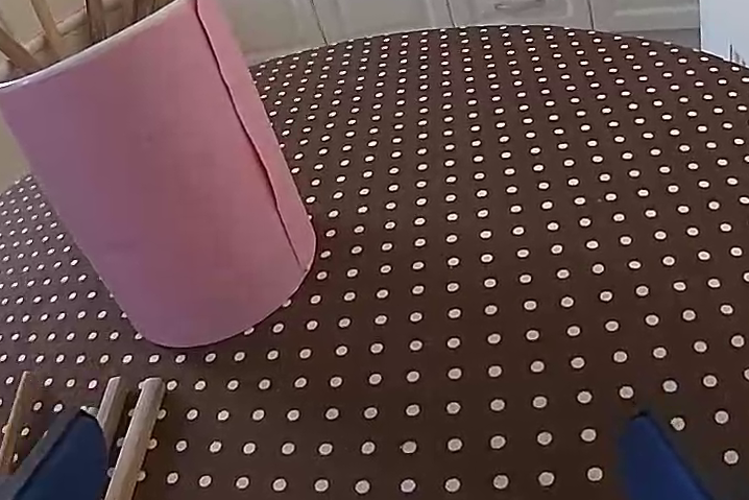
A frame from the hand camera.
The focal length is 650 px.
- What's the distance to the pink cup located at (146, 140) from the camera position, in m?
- Depth: 0.18 meters.
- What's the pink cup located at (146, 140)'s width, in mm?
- Around 76 millimeters, I'd say.
